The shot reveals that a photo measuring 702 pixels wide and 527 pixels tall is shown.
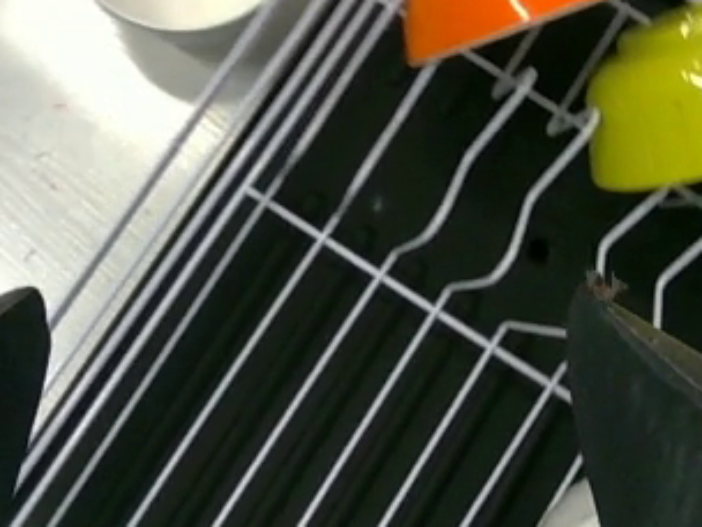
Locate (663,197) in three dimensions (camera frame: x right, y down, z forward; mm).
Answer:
(145, -31, 421)

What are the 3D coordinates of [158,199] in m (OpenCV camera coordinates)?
(-0.099, -0.033, 0.462)

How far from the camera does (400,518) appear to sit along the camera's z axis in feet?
1.309

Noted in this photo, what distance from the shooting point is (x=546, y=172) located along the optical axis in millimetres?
419

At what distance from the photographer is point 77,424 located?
0.401 m

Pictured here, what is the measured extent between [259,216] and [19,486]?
15.6cm

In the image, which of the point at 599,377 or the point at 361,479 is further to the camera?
the point at 361,479

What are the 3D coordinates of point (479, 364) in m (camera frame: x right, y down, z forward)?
(0.056, 0.043, 0.403)

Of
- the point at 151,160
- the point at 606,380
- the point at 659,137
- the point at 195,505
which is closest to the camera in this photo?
the point at 606,380

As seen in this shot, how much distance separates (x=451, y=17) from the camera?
332 mm

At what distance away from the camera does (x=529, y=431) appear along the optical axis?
40.5cm

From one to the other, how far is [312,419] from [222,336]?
53 millimetres

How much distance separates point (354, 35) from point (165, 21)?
98mm

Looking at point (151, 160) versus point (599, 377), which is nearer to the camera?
point (599, 377)

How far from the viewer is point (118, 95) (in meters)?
0.466

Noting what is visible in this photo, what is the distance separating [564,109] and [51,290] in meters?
0.265

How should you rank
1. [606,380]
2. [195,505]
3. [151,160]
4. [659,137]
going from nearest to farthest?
[606,380] → [659,137] → [195,505] → [151,160]

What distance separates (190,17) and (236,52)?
0.038 meters

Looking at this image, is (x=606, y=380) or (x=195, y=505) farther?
(x=195, y=505)

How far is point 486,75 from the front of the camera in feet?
1.387

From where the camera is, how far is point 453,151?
0.418 m

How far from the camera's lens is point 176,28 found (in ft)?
1.330

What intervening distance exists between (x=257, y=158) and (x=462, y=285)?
0.363 feet
